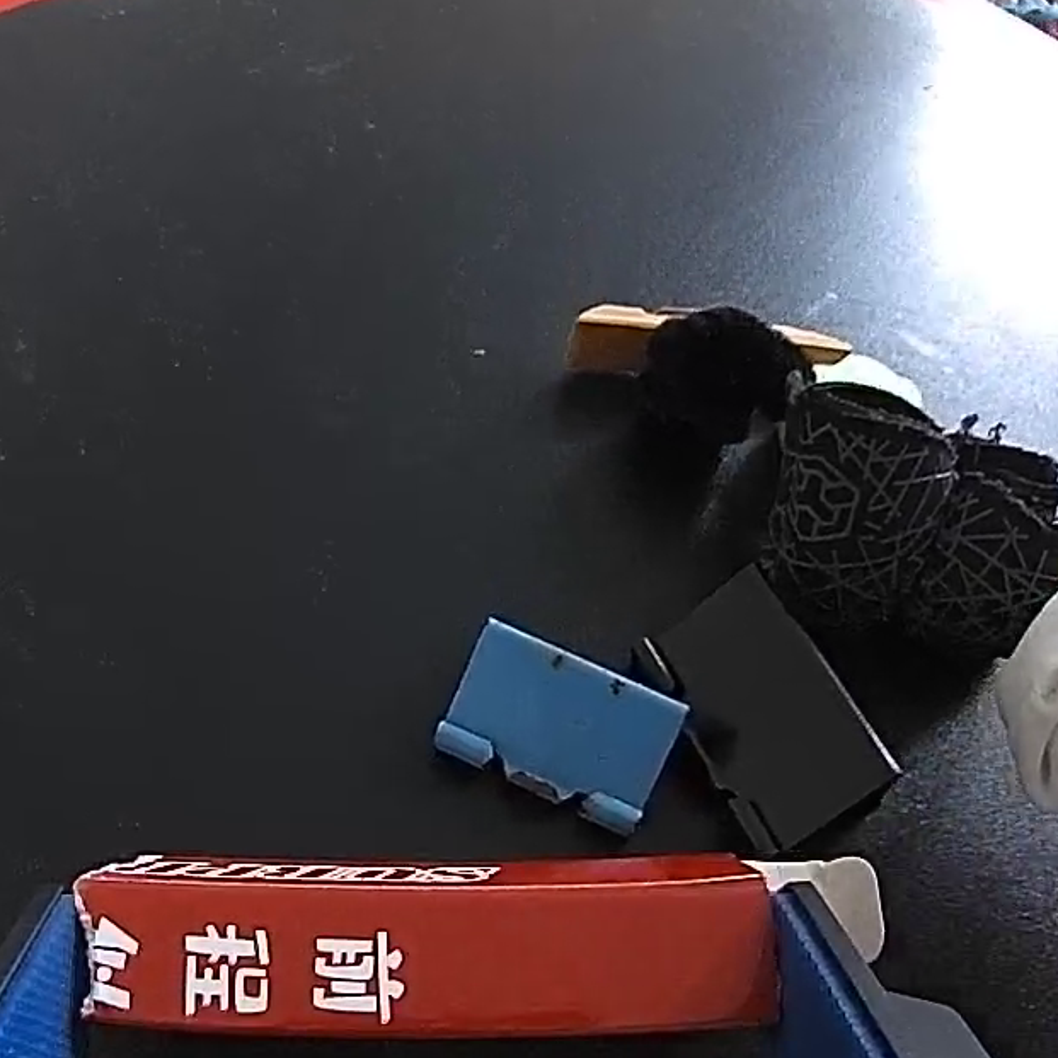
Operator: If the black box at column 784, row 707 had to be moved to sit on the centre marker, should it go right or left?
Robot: Left
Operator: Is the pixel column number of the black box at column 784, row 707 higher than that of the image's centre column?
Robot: Yes
